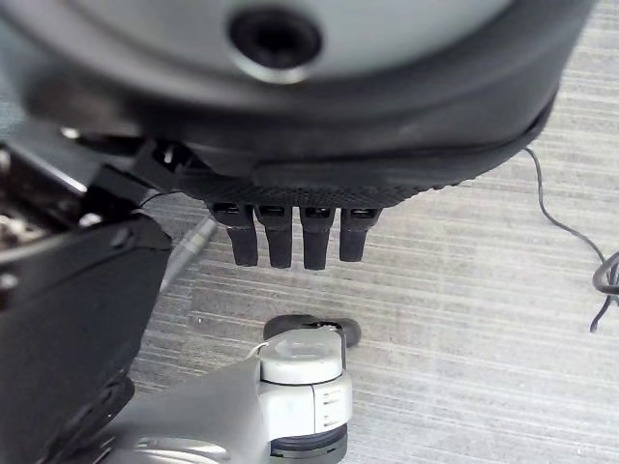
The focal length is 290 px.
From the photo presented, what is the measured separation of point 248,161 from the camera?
0.061 m

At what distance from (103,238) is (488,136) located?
0.285 feet

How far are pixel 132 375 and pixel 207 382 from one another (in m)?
0.605

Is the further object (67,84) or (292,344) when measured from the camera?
(292,344)

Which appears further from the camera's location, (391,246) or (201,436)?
(391,246)

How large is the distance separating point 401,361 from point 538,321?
0.858 ft

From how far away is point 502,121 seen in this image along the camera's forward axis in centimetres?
5.8

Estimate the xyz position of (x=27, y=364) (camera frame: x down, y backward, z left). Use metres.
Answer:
(0.027, -0.062, 0.061)

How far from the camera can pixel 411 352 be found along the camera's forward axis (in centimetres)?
58.0

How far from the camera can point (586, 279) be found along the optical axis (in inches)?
21.15

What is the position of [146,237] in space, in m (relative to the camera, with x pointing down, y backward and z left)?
(-0.001, -0.081, 0.045)

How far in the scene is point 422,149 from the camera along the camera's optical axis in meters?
0.061

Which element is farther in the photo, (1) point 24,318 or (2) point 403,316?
(2) point 403,316

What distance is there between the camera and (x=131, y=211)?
7.2cm

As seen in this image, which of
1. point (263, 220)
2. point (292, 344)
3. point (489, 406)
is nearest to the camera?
point (263, 220)

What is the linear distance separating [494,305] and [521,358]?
104 mm

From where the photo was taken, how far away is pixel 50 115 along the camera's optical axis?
48 millimetres

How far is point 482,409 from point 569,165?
19.48 inches

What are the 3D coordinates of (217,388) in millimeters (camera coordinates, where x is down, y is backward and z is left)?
(110, -219, 69)

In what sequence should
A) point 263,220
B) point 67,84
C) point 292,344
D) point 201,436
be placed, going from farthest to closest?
1. point 292,344
2. point 201,436
3. point 263,220
4. point 67,84

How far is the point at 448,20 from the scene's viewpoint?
1.71 inches

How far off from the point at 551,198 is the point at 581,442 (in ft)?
1.477

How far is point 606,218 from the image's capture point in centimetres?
54.0
